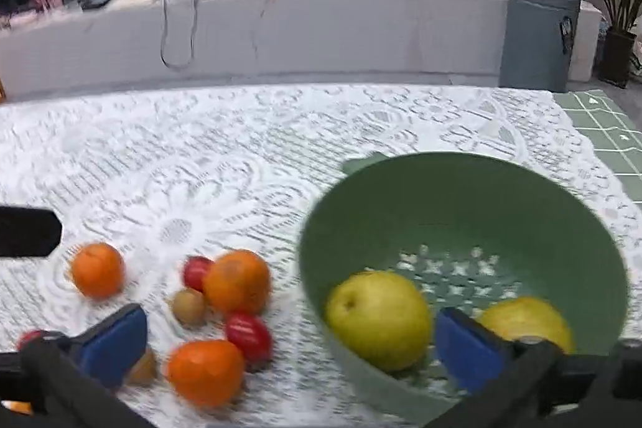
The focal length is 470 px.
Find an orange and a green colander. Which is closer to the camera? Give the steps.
Orange: pixel (238, 279), depth ≈ 29.6 cm
Green colander: pixel (477, 228), depth ≈ 33.5 cm
Depths: 29.6 < 33.5
Closer: orange
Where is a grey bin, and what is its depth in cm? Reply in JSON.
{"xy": [542, 12], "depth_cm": 121.6}
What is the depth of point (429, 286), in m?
0.332
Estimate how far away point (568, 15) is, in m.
1.196
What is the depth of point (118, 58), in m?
1.664
